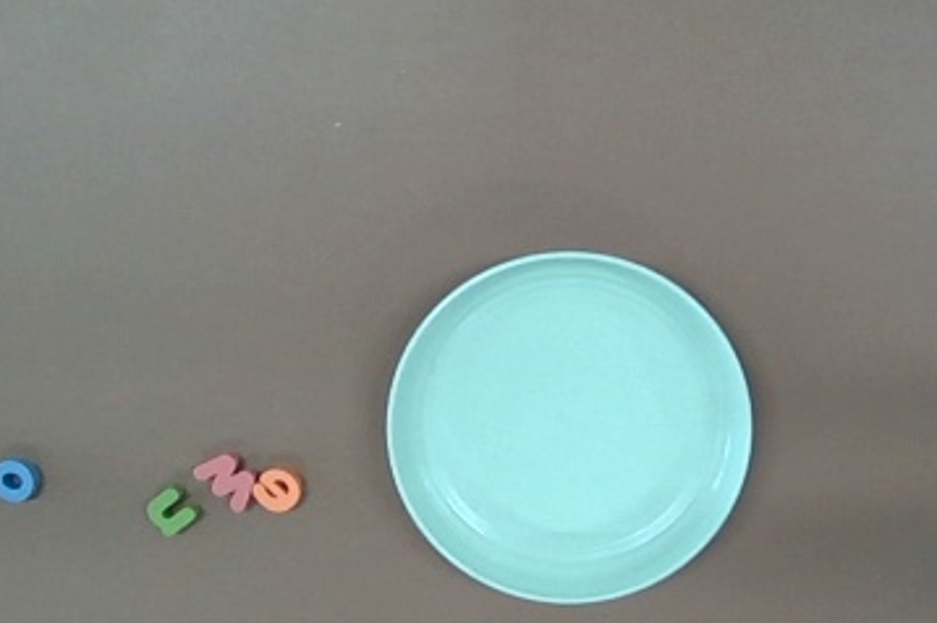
Q: Any idea how wide the plate @ <569, 409> is? Answer in a sentence.
A: I'd put it at 7.7 inches.
Q: distance camera the plate @ <569, 409>
Answer in a sentence.
A: The camera is 22.4 inches from the plate @ <569, 409>.
